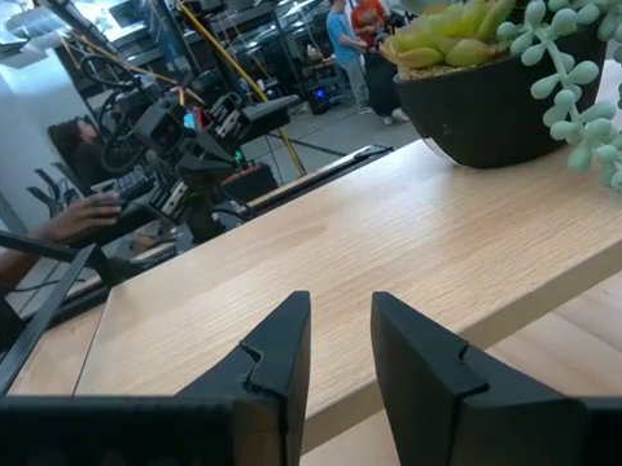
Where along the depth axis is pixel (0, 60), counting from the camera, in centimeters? 446.1 cm.
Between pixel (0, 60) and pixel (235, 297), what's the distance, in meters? 5.723 m.
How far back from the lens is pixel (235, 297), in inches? 8.3 in.
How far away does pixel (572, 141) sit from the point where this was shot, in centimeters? 16.7 cm.
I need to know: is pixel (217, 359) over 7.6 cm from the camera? Yes.
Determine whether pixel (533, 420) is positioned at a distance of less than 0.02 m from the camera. No.
